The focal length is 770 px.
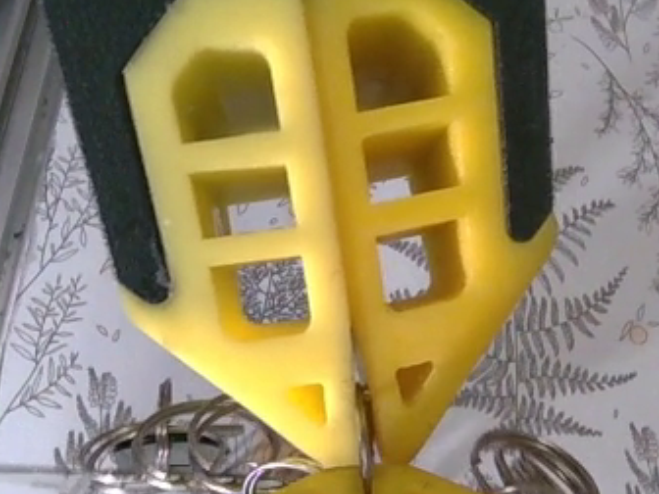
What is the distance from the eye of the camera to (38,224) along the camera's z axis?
29.7 cm

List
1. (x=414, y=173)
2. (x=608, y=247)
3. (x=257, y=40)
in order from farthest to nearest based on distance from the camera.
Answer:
(x=608, y=247) > (x=414, y=173) > (x=257, y=40)

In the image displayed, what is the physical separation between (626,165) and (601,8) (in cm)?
8.2

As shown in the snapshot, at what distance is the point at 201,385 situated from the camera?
28.2 centimetres

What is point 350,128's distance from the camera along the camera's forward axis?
0.280ft

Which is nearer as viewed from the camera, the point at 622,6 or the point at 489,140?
the point at 489,140

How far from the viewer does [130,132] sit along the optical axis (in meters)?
0.084

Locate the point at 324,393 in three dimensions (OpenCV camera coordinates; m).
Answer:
(-0.001, 0.018, 0.097)

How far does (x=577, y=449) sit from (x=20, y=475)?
0.652 feet

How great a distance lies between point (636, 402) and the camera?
29.3cm

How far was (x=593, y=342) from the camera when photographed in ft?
0.983

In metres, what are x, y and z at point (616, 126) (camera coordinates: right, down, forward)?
(0.128, -0.054, 0.333)

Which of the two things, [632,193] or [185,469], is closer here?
[185,469]

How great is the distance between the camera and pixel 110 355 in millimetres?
283

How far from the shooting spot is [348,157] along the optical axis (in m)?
0.086

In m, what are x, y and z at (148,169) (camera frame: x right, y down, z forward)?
(-0.020, -0.009, 0.085)

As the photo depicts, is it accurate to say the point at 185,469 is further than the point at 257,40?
Yes

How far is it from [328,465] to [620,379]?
23.1 cm

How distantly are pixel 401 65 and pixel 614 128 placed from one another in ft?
0.882

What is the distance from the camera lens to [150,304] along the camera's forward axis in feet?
0.293

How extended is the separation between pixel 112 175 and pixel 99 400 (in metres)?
0.210

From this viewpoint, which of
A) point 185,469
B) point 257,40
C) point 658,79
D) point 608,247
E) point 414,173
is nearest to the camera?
point 257,40
